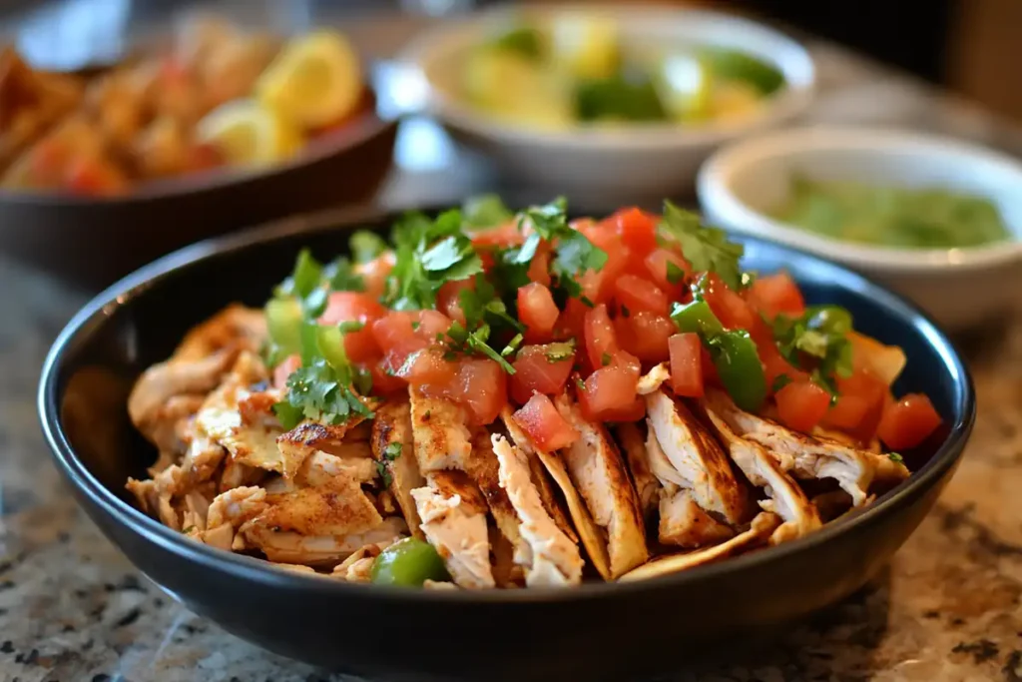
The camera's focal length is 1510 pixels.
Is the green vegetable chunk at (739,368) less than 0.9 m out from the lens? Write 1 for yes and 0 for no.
1

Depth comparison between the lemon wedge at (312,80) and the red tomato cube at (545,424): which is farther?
the lemon wedge

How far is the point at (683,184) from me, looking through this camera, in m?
0.636 m

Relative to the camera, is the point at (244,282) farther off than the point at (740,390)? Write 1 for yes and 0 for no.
1

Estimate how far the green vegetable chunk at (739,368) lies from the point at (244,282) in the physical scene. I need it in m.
0.172 m

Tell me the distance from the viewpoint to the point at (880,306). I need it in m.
0.441 m

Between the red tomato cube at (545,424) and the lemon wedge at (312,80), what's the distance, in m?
0.295 m

